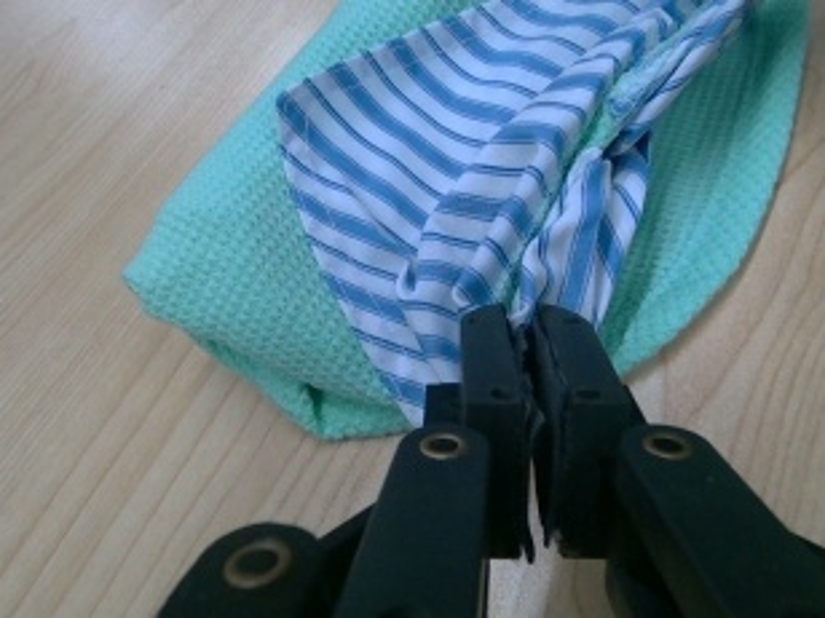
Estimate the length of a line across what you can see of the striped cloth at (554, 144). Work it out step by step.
True span ≈ 8.9 cm
Edges: (322, 273), (709, 60)
Span in the image = √((709 - 322)² + (273 - 60)²) = 442 px
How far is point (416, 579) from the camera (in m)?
0.05
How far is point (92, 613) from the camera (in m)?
0.13
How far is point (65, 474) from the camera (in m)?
0.15
